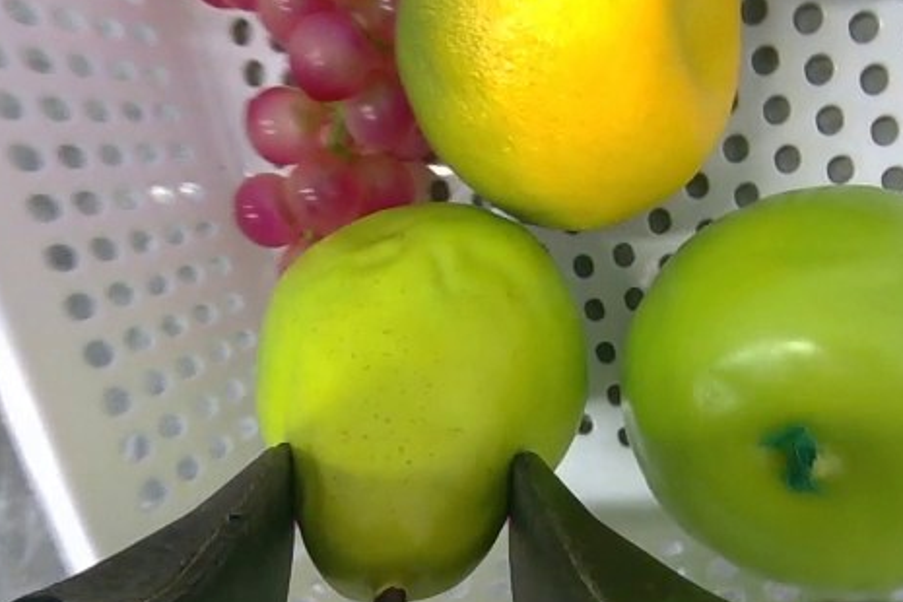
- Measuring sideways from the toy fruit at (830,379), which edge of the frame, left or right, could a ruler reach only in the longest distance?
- Left
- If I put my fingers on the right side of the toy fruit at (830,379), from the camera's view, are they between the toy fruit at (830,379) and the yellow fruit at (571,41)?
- No
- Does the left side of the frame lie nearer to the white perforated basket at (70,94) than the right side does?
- Yes
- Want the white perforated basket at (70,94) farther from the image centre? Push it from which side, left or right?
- Right
